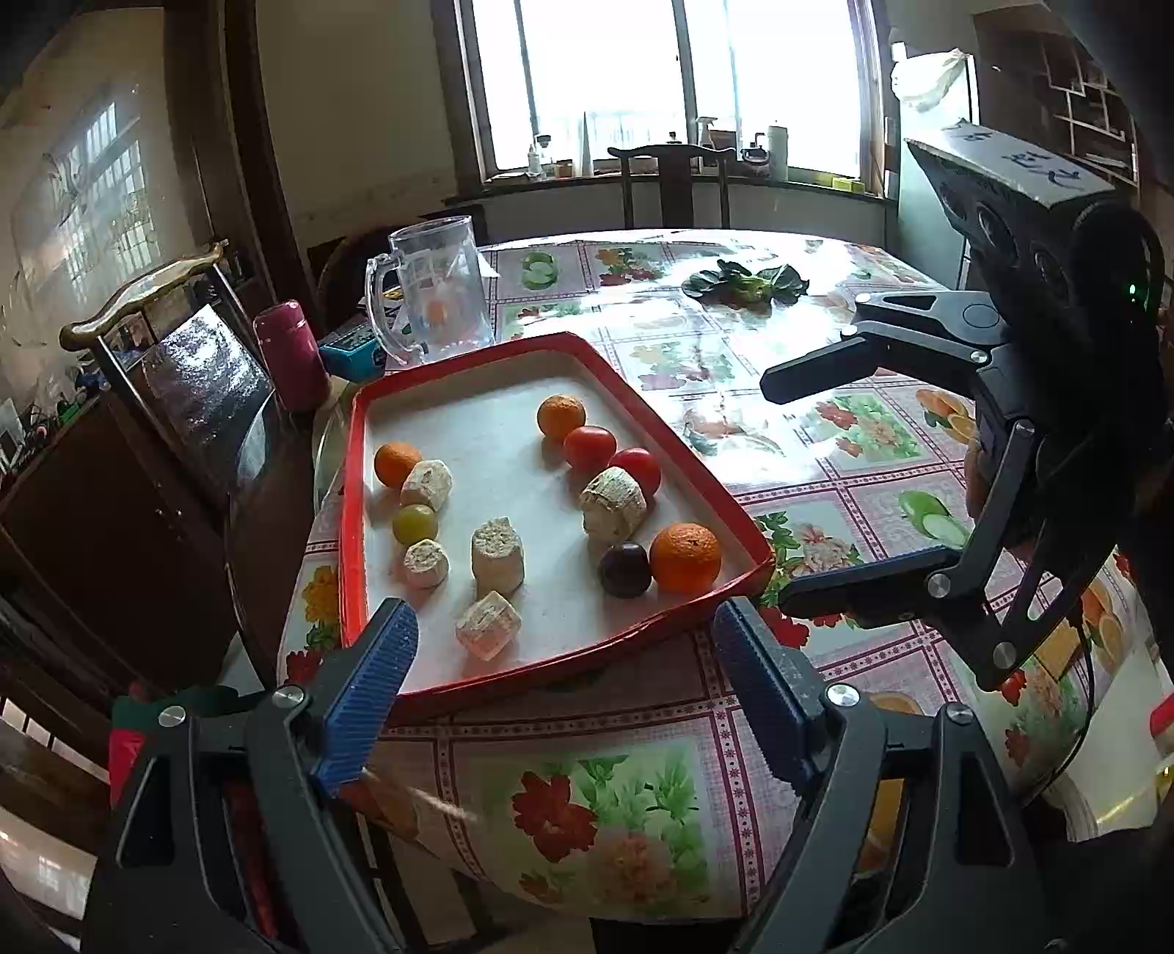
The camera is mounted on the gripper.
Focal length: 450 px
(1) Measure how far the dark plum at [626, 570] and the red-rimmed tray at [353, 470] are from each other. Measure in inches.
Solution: 7.8
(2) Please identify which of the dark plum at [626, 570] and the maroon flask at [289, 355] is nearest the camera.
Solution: dark plum
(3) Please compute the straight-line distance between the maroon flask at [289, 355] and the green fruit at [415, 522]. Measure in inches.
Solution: 13.7
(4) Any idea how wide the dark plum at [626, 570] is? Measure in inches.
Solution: 1.0
